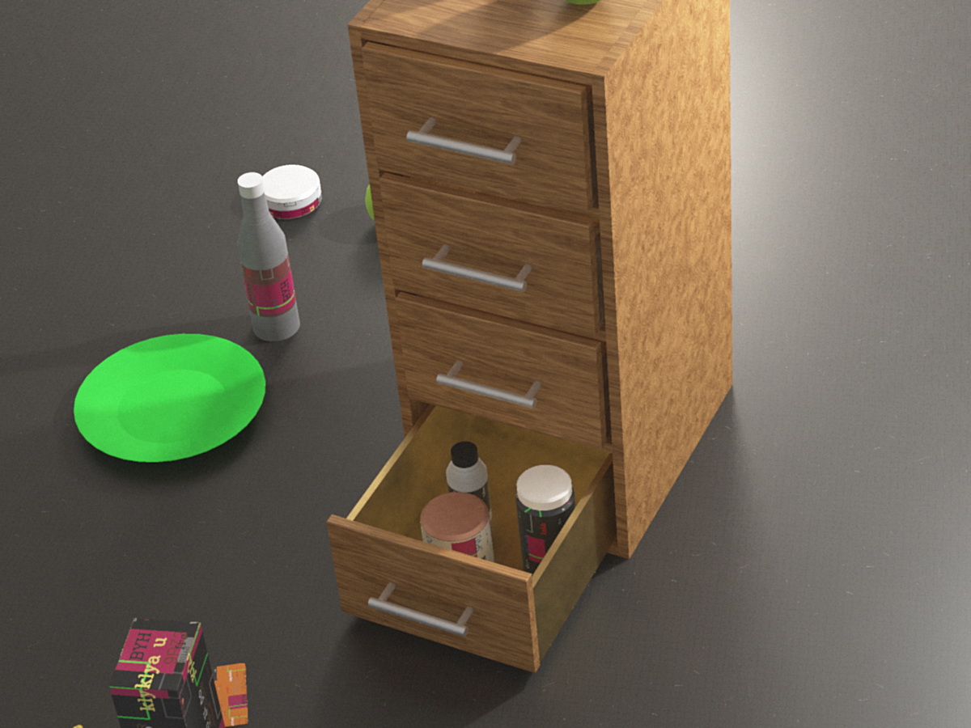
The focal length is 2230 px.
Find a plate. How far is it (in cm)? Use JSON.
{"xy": [169, 397], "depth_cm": 275.3}
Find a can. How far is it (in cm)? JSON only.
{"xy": [291, 192], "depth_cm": 300.7}
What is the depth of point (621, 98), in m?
2.12
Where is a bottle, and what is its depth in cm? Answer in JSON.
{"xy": [265, 265], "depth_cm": 274.7}
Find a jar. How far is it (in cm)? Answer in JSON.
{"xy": [541, 511], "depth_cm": 236.5}
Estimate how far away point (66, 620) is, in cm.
248.5
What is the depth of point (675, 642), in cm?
238.9
